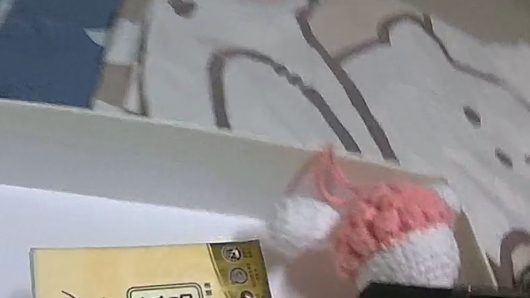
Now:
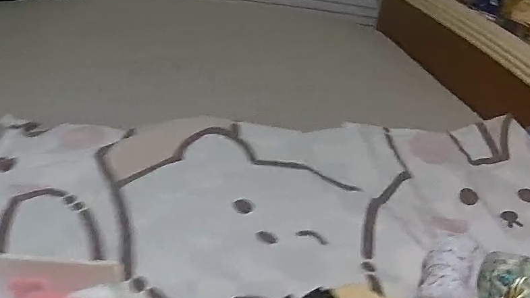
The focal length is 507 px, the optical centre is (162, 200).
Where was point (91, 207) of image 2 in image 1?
[314, 84]
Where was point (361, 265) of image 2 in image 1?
out of view
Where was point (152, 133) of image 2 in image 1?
[345, 5]
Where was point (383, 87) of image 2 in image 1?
[514, 12]
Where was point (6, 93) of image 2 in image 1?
out of view
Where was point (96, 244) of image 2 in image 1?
[344, 137]
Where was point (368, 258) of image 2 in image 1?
out of view
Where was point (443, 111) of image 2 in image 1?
out of view
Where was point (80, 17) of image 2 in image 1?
out of view
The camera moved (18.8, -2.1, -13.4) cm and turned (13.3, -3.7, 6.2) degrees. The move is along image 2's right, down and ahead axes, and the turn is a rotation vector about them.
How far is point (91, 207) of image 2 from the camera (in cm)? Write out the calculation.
Match in image 1: (314, 84)
Lens distortion: too large to triangulate
Estimated depth: about 47.0 cm
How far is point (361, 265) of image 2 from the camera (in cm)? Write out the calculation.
Match in image 1: out of view, so can't triangulate
Estimated depth: about 41.7 cm
